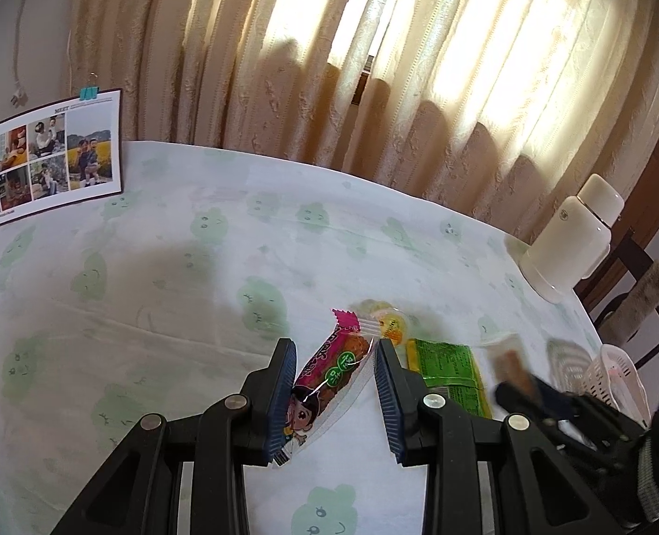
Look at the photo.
<question>How far from the camera would you say the spot at pixel (159, 149) is? (Unit: centimetres)</question>
<answer>35.9</answer>
<question>Find the depth of the pink cartoon-printed snack wrapper located at (333, 372). (Unit: centimetres)</question>
<answer>10.9</answer>
<question>what is distance between the pink cartoon-printed snack wrapper located at (333, 372) and the spot at pixel (440, 301)
(Unit: centimetres)</question>
<answer>26.1</answer>
<question>what is distance of the spot at pixel (279, 77) to the camera
(Unit: centimetres)</question>
<answer>71.0</answer>
<question>Depth of the spot at pixel (562, 395) from the viewer? (Unit: centimetres)</question>
<answer>13.9</answer>
<question>What's the camera's distance to the spot at pixel (493, 368)? (Unit: centimetres)</question>
<answer>27.8</answer>
<question>Estimate the true distance between the spot at pixel (562, 395) and the spot at pixel (159, 149). (Unit: centimetres)</question>
<answer>54.8</answer>
